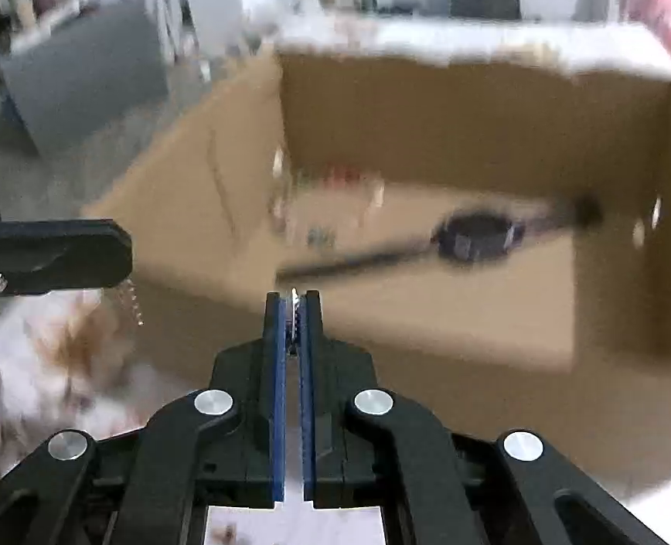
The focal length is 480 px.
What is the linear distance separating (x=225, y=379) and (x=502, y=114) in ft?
0.885

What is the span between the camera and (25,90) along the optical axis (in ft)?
3.991

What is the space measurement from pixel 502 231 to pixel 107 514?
282mm

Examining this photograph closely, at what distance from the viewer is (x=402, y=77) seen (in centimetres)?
29.8

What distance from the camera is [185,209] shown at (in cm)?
26.7

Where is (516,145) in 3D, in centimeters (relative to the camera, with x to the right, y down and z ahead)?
(12.7, -8.4, 30.5)

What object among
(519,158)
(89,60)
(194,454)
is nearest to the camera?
(194,454)

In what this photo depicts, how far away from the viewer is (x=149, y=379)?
0.260 meters

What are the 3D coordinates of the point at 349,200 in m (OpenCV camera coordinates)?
(0.011, -0.053, 0.350)

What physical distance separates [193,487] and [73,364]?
0.247 meters

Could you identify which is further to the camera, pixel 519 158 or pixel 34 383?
pixel 519 158

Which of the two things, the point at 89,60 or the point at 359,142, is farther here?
the point at 89,60

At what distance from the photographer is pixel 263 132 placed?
325 millimetres

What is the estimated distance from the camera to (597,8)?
1558 millimetres

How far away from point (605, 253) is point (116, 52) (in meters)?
1.635

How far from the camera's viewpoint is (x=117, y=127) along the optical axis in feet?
4.897

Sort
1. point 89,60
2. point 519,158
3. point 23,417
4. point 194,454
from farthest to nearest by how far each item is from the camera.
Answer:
point 89,60 > point 519,158 > point 23,417 > point 194,454

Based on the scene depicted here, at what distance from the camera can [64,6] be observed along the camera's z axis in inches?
50.02

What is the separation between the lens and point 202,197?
279mm

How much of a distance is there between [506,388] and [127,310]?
176 mm

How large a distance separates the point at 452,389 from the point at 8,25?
6.827 ft

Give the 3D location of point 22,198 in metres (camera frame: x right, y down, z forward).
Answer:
(-0.985, -0.200, 1.252)

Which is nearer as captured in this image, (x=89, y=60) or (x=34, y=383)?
(x=34, y=383)
